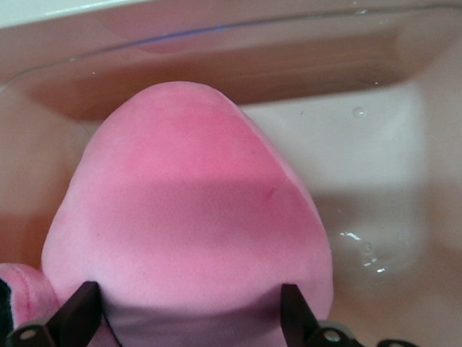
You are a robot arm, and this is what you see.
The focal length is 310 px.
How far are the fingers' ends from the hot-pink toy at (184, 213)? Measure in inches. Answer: 1.9 in.
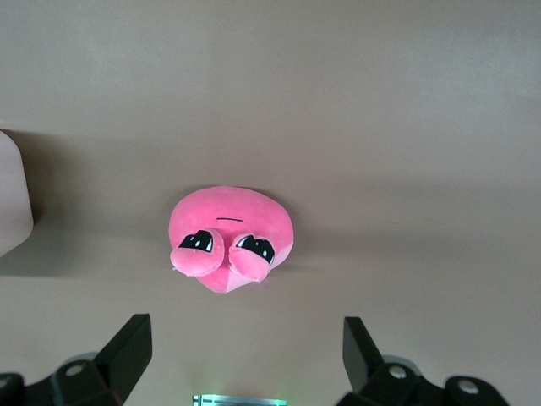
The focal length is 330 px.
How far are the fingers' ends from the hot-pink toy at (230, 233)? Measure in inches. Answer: 9.7 in.
